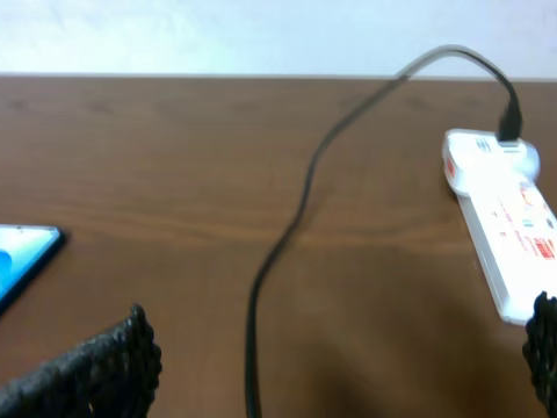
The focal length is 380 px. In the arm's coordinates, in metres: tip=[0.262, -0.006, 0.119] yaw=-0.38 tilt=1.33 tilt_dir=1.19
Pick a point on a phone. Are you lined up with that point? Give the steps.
Phone: pixel (9, 250)
Going straight down, the gripper lands: below the picture
Error right in the picture ≈ -0.257 m
Error up in the picture ≈ 0.155 m
Picture right, in the arm's axes = (cos(yaw), sin(yaw)) = (cos(-0.38), sin(-0.38)) = (0.929, -0.371)
Picture up, in the arm's axes = (-sin(yaw), cos(yaw)) = (0.371, 0.929)
Move = error right · picture right + error up · picture up = -0.257 · (0.929, -0.371) + 0.155 · (0.371, 0.929) = (-0.181, 0.239) m
New position = tip + move = (0.262, -0.006) + (-0.181, 0.239) = (0.081, 0.233) m
Distance to move = √((-0.181)² + 0.239²) = 0.300 m
Lined up (within 0.02 m)? 0.300 ≥ 0.02, so no
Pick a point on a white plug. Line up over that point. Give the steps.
White plug: pixel (534, 265)
Going straight down, the gripper lands: below the picture
Error right in the picture ≈ 0.134 m
Error up in the picture ≈ 0.122 m
Picture right, in the arm's axes = (cos(yaw), sin(yaw)) = (cos(-0.38), sin(-0.38)) = (0.929, -0.371)
Picture up, in the arm's axes = (-sin(yaw), cos(yaw)) = (0.371, 0.929)
Move = error right · picture right + error up · picture up = 0.134 · (0.929, -0.371) + 0.122 · (0.371, 0.929) = (0.170, 0.064) m
New position = tip + move = (0.262, -0.006) + (0.170, 0.064) = (0.432, 0.058) m
Distance to move = √(0.170² + 0.064²) = 0.182 m
Lined up already (within 0.02 m)? 0.182 ≥ 0.02, so no
